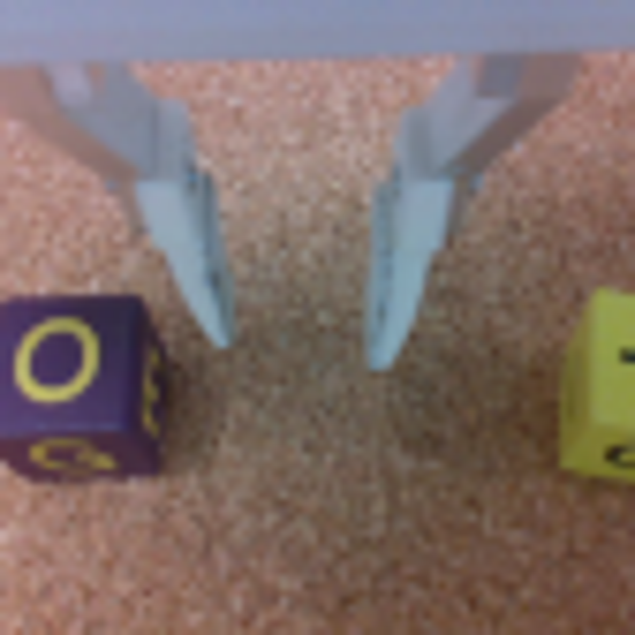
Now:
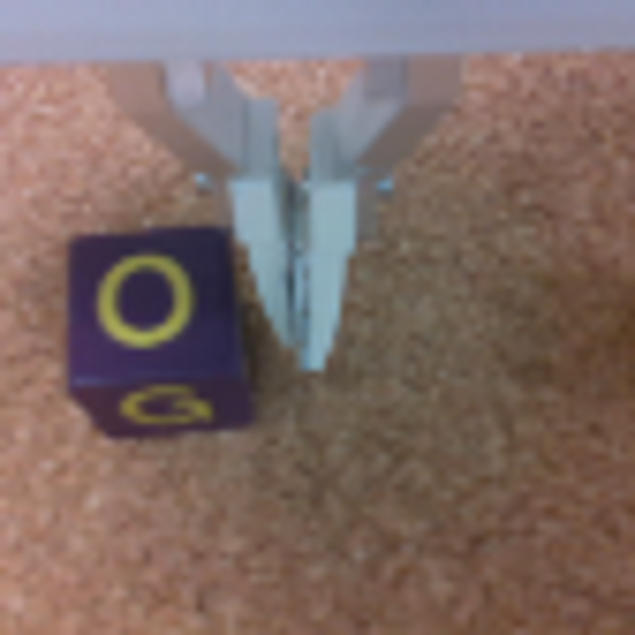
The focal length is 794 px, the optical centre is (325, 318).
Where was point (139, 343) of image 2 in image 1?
[46, 399]
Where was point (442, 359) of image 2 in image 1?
[340, 426]
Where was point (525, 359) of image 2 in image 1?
[417, 431]
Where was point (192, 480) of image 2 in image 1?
[95, 524]
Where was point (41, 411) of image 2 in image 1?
out of view
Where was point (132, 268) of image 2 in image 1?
[49, 330]
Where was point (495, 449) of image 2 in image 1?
[376, 515]
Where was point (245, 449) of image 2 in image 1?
[149, 498]
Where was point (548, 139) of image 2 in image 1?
[467, 227]
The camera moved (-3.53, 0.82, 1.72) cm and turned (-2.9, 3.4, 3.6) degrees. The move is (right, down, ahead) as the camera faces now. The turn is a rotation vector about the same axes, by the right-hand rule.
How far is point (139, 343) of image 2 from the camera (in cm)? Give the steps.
Same point in image 1: (46, 399)
Lens distortion: small
Without the rotation = (46, 399) rotated by (2.9, -3.4, -3.6) degrees = (-2, 379)
Shift in x = -2 - 139 = -141 px
Pixels from centre = -2 - 325 = -327 px
Depth = (focal length · move right - pixels from centre · move ahead) / shift = (794 · (-3.53) - (-327) · 1.72) / (-141) = (-2802.82 - (-562.44)) / (-141) = -2240.38 / (-141) = 15.9 cm
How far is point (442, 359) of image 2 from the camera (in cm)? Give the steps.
Same point in image 1: (340, 426)
Lens distortion: small
Without the rotation = (340, 426) rotated by (2.9, -3.4, -3.6) degrees = (298, 386)
Shift in x = 298 - 442 = -144 px
Pixels from centre = 298 - 325 = -27 px
Depth = (focal length · move right - pixels from centre · move ahead) / shift = (794 · (-3.53) - (-27) · 1.72) / (-144) = (-2802.82 - (-46.44)) / (-144) = -2756.38 / (-144) = 19.1 cm
